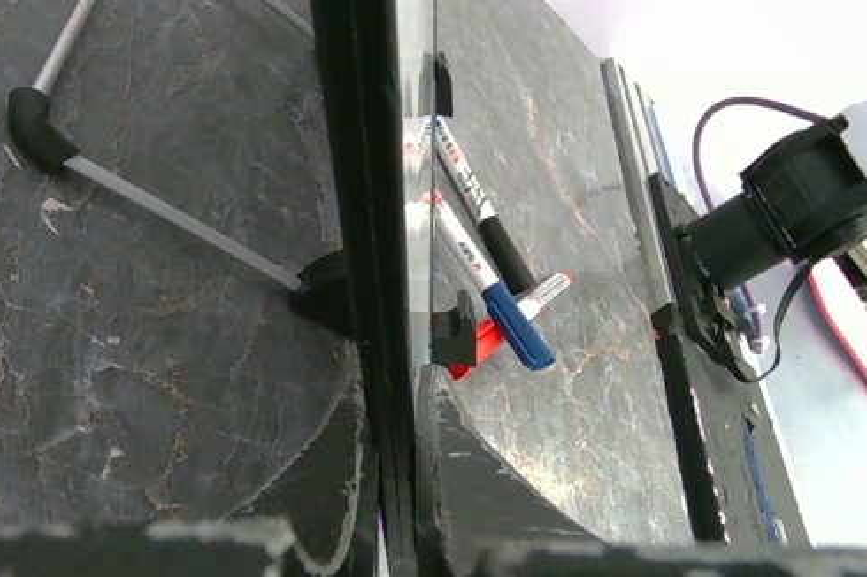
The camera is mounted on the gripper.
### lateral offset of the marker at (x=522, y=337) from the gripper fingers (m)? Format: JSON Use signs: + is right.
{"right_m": 0.049}

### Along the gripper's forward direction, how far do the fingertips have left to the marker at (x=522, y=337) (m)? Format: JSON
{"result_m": 0.109}

